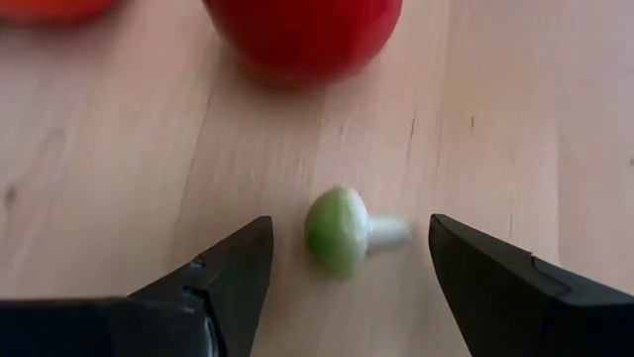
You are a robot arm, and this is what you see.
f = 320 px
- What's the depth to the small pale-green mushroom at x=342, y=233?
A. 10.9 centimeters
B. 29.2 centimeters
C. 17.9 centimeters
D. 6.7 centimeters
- A
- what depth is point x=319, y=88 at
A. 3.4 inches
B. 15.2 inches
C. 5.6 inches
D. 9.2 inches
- C
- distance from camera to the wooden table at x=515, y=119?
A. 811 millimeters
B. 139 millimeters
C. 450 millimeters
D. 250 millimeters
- B
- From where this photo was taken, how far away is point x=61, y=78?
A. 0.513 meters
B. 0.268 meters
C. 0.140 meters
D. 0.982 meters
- C
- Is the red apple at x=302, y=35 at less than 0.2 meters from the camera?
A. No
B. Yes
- B
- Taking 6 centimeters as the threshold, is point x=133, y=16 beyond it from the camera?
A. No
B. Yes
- B
